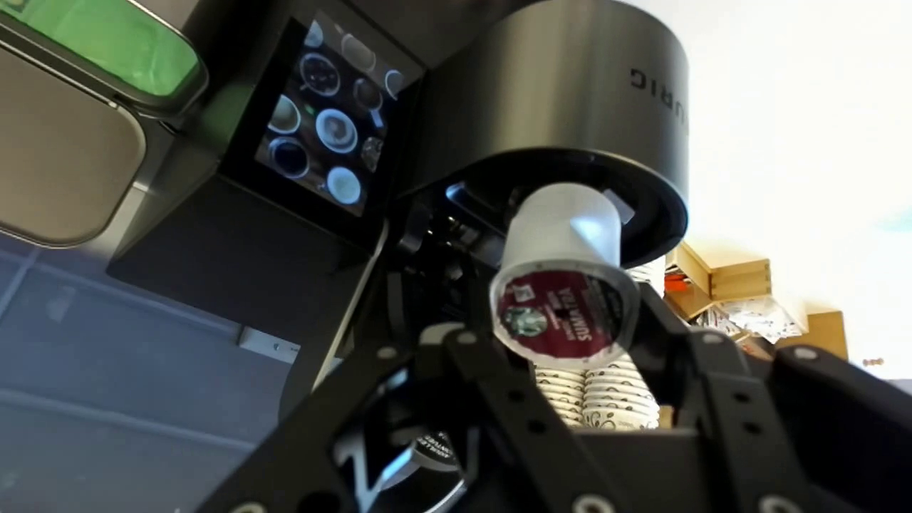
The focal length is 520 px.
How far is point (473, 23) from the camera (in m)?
0.359
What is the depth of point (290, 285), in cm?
31.5
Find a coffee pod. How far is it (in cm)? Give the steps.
Location: (559, 235)
Endpoints: (563, 182), (563, 369)
Apparent size = 369 - 182 = 187 px
True size ≈ 6.3 cm
Depth = focal length * true size / apparent size = 520 * 6.3 / 187 = 17.5 cm
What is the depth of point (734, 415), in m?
0.090
